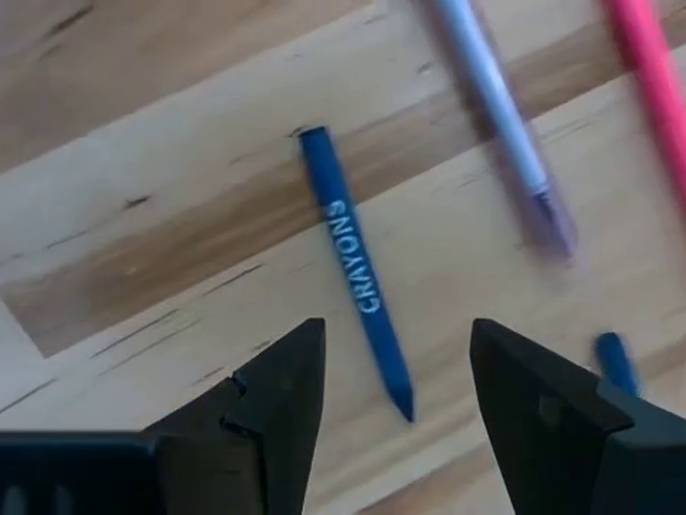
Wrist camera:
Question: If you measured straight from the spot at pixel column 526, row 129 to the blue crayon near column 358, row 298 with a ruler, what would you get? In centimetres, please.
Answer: 6.5 centimetres

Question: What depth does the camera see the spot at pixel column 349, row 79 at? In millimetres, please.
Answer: 119 millimetres

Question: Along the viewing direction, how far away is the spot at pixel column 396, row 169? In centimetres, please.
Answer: 12.6 centimetres

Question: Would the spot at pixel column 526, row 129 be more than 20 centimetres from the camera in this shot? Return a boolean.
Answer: false

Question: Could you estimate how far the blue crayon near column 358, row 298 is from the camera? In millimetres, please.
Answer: 129 millimetres

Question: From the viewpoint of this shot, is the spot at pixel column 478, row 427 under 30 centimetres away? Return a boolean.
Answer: true

